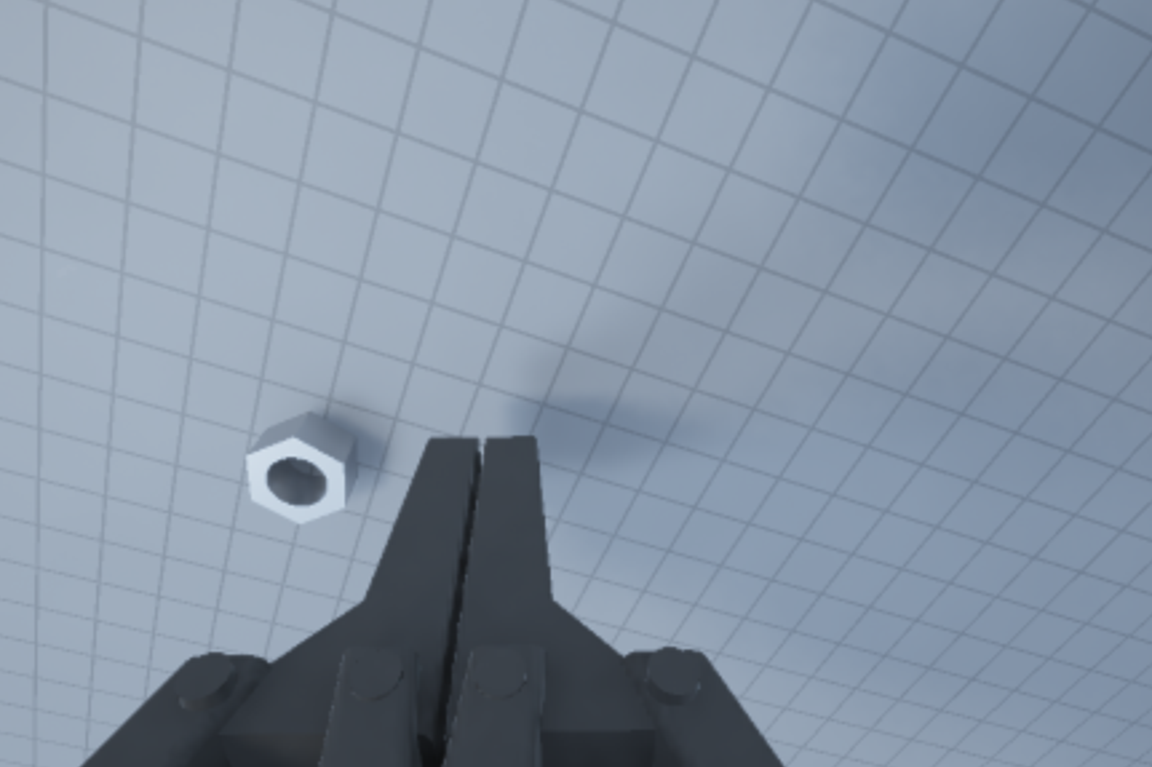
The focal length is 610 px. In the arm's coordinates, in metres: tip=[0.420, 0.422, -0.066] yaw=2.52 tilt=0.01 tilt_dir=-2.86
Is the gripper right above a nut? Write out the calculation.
Nut: at (298, 485)
Where the gripper would land: (493, 438)
Offset right in the picture ≈ -0.036 m
Offset up in the picture ≈ -0.007 m
Picture right, in the arm's axes = (cos(yaw), sin(yaw)) = (cos(2.52), sin(2.52)) = (-0.813, 0.582)
Picture up, in the arm's axes = (-sin(yaw), cos(yaw)) = (-0.582, -0.813)
Move = offset right × picture right + offset up × picture up = -0.036 × (-0.813, 0.582) + (-0.007) × (-0.582, -0.813) = (0.033, -0.015) m
Goal = tip + move = (0.420, 0.422) + (0.033, -0.015) = (0.453, 0.407) m
Distance to move = √(0.033² + (-0.015)²) = 0.036 m
Lined up (within 0.02 m)? 0.036 ≥ 0.02, so no
